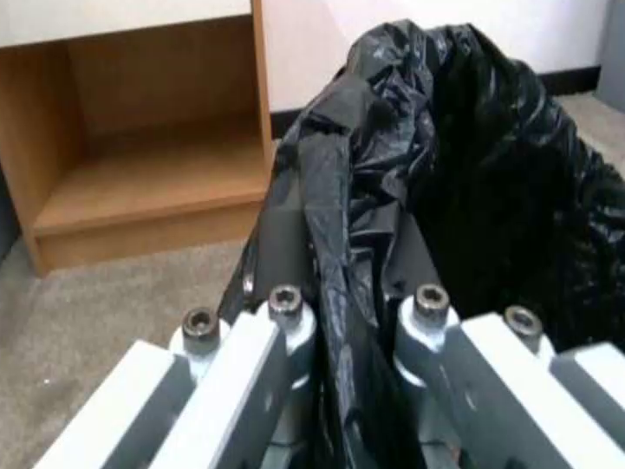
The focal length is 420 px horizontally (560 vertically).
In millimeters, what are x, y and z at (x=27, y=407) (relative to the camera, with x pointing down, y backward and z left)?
(154, -492, 339)

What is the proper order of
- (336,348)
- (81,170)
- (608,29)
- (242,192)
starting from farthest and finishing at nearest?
1. (608,29)
2. (81,170)
3. (242,192)
4. (336,348)

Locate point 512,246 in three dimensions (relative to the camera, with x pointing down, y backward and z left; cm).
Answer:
(0.5, -23.5, -10.9)

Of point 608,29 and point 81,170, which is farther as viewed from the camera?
point 608,29

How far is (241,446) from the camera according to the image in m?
0.070

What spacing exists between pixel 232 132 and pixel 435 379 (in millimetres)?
795

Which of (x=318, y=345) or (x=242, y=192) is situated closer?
(x=318, y=345)

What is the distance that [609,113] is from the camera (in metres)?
0.981

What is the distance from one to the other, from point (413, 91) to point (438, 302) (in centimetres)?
8.2

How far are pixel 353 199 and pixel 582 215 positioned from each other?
166mm

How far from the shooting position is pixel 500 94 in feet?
0.655

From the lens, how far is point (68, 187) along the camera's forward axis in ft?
2.342

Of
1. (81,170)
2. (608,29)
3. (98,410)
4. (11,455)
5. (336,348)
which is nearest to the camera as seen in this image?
(98,410)

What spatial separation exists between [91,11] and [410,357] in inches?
23.03

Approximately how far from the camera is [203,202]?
2.186ft

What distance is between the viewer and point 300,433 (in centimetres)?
9.7

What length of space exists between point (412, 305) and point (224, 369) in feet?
0.138

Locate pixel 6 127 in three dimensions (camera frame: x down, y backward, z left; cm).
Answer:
(-11.5, -57.9, 44.1)

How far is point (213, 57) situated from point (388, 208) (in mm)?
828

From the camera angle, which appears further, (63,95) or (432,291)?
(63,95)

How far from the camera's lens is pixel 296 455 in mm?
98

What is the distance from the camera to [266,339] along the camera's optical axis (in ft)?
0.267

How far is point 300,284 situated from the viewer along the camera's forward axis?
100 mm
